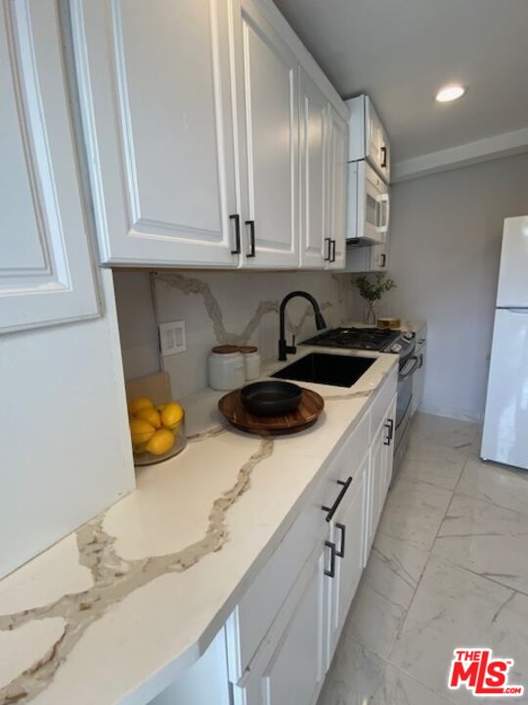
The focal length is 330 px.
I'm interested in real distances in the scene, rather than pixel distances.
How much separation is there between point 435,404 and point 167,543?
10.5 feet

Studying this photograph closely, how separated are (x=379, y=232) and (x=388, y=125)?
621 millimetres

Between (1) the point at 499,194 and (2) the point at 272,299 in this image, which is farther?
(1) the point at 499,194

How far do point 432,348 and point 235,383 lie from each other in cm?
254

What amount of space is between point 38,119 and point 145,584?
2.25ft

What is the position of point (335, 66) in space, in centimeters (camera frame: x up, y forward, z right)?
(126, 144, 32)

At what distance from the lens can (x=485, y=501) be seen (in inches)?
76.9

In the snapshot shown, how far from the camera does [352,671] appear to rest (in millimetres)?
1124

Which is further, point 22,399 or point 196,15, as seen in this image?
point 196,15

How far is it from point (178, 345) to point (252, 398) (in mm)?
333

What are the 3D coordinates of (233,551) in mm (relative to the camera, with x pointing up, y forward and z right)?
(-319, 522, -49)

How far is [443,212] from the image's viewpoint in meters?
2.85

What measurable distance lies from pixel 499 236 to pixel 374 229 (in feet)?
4.47

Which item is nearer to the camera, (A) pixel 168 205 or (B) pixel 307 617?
(A) pixel 168 205

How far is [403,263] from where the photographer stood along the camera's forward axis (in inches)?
122

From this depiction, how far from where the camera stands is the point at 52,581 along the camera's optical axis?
0.48 m

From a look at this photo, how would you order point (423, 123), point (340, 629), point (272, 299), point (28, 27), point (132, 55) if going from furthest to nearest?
point (423, 123) → point (272, 299) → point (340, 629) → point (132, 55) → point (28, 27)

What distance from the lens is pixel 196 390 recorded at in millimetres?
1238

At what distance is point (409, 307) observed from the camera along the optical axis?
3.14 m

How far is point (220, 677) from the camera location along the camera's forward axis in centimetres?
52

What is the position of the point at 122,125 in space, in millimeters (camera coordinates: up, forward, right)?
(393, 566, -246)

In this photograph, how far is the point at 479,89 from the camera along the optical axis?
5.59 feet

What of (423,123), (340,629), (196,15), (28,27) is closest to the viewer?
(28,27)
